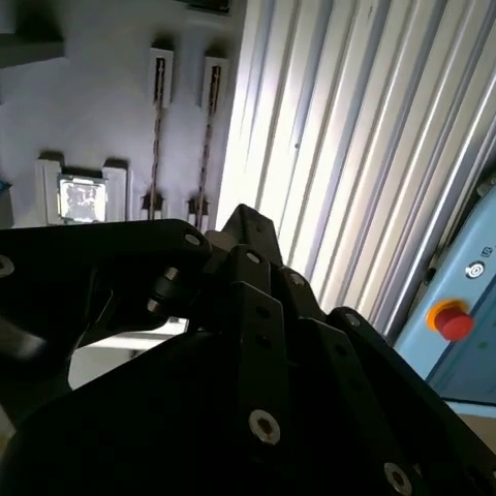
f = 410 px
The red button is approximately 1in in width.
The red button has a depth from the camera of 14in.
